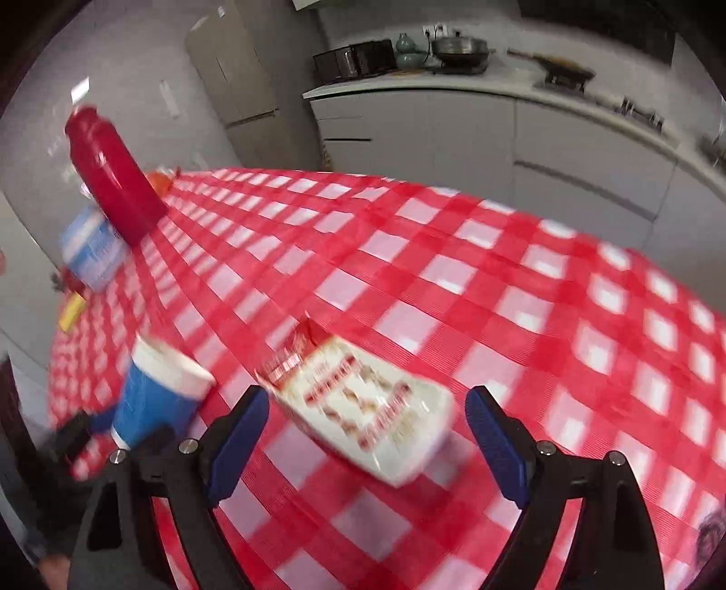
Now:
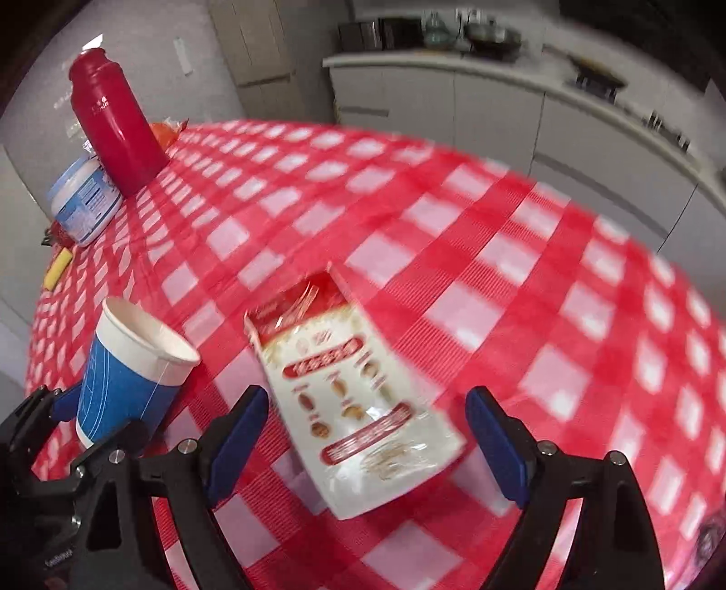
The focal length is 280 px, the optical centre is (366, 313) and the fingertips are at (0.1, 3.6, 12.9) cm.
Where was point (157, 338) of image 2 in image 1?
[178, 362]
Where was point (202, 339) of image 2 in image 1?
[211, 362]
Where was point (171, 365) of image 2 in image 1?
[190, 381]
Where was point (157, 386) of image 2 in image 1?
[181, 399]
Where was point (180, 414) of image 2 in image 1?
[197, 421]
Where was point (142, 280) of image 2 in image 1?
[157, 320]
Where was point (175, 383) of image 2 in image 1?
[194, 396]
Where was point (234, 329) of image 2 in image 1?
[235, 353]
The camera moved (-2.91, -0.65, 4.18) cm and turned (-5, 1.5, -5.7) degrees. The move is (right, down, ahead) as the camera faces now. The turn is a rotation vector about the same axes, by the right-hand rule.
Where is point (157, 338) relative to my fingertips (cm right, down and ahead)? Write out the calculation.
Match in image 1: (178, 362)
Lens distortion: too large to triangulate
Depth by eye: about 14.6 cm
Right of the camera: about -13.7 cm
Down from the camera: about 1.7 cm
Offset = (right, down, depth) - fingertips = (-13.7, 1.7, 14.6) - (0.1, 3.6, 12.9) = (-13.8, -1.9, 1.7) cm
Between the fingers? no
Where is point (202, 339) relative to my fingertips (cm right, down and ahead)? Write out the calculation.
Match in image 1: (211, 362)
Lens distortion: too large to triangulate
Depth by eye: about 15.6 cm
Right of the camera: about -10.4 cm
Down from the camera: about 1.7 cm
Offset = (right, down, depth) - fingertips = (-10.4, 1.7, 15.6) - (0.1, 3.6, 12.9) = (-10.5, -1.9, 2.7) cm
Between the fingers? no
